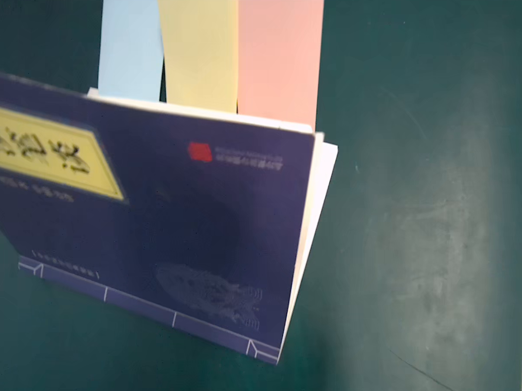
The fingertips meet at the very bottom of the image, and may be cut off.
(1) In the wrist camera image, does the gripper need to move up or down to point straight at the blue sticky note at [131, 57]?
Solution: Up.
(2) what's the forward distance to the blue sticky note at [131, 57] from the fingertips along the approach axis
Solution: 176 millimeters.
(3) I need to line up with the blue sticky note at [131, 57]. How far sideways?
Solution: 115 millimeters to the left.
